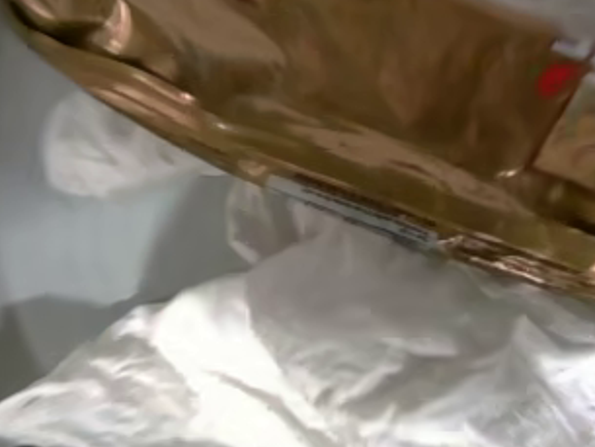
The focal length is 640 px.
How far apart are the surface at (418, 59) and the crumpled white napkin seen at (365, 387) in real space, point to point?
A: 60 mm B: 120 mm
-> A
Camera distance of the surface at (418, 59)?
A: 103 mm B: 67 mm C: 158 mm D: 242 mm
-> A
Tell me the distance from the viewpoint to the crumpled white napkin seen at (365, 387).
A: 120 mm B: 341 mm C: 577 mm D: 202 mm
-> A
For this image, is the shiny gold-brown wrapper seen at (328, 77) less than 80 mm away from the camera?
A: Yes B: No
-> B
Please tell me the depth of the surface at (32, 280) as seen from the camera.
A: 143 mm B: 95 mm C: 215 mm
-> A
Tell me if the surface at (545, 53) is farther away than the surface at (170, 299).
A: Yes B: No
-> B
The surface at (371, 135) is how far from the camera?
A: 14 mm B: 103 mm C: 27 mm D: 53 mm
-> B
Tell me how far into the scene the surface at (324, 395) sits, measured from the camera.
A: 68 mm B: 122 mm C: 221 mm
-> B
